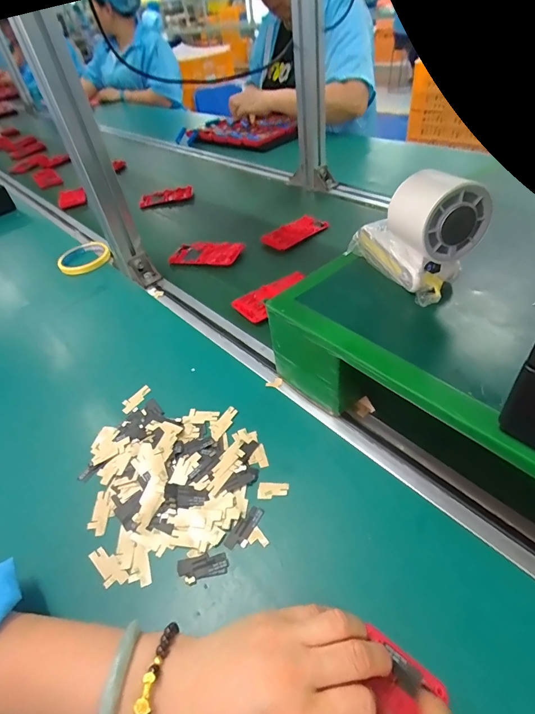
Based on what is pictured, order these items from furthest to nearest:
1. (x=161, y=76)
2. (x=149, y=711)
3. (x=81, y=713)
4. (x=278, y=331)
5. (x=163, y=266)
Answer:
(x=161, y=76) → (x=163, y=266) → (x=278, y=331) → (x=81, y=713) → (x=149, y=711)

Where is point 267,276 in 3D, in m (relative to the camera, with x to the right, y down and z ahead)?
(0.000, -0.134, 0.629)

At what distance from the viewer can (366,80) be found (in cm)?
97.0

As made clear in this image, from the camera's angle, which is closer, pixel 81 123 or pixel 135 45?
pixel 81 123

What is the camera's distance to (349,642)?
0.223 m

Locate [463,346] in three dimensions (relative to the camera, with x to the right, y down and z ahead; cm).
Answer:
(17.5, -0.9, 33.7)

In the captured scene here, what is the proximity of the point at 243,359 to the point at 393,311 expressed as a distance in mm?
195

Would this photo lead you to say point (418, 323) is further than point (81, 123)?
No

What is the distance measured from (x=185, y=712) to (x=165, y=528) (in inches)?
5.57

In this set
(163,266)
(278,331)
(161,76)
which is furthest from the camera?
(161,76)

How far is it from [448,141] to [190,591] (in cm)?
179.0

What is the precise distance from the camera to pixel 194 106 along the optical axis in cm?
219.2

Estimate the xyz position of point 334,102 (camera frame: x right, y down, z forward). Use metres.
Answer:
(0.170, -0.644, 0.958)

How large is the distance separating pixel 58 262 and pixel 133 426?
407mm

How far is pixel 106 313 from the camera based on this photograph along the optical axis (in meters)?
0.724

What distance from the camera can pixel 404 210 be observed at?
0.326m

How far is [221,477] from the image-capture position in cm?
35.4

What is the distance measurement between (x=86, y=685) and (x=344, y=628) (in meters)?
0.161

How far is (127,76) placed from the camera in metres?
1.553

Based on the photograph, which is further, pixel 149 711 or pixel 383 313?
pixel 383 313

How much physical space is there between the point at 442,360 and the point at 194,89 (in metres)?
2.360

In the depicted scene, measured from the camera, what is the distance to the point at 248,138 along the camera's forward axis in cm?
101.6

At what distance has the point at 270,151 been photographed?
43.19 inches
